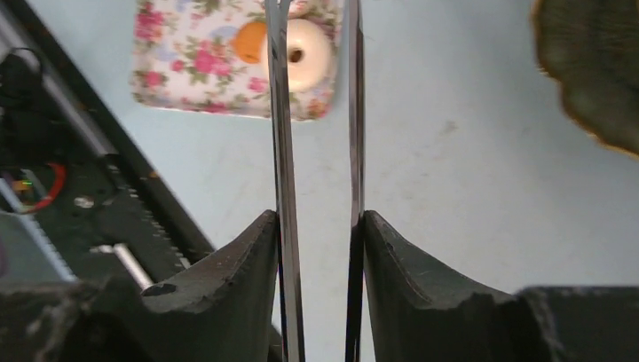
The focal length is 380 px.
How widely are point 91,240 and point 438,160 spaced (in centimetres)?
38.2

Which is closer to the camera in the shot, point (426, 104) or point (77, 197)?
point (426, 104)

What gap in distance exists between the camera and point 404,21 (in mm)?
370

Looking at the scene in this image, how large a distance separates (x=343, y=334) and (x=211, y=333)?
0.360 meters

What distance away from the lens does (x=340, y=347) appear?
0.397 metres

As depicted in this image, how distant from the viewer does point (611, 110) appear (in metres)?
0.328

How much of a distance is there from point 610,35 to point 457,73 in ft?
0.450

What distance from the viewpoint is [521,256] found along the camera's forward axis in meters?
0.367

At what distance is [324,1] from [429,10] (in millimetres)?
103

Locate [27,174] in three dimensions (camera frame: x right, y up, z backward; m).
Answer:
(-0.330, 0.008, -0.427)

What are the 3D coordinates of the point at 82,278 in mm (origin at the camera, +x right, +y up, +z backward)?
(-264, -108, -426)

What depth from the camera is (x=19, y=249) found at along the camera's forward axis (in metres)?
0.439

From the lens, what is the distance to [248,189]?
401mm

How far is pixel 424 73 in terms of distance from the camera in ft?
1.216

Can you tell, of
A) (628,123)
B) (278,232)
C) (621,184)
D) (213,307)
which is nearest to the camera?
(213,307)

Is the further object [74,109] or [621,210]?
[74,109]

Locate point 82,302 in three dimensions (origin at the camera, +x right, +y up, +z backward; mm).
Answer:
(-22, -11, -36)

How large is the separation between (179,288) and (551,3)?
38.0 cm

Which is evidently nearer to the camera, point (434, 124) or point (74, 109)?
point (434, 124)

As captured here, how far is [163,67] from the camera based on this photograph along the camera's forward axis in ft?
1.324

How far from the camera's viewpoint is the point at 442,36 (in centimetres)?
36.6

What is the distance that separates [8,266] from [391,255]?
0.519m

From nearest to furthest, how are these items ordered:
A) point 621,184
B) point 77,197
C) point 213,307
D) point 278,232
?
point 213,307
point 278,232
point 621,184
point 77,197
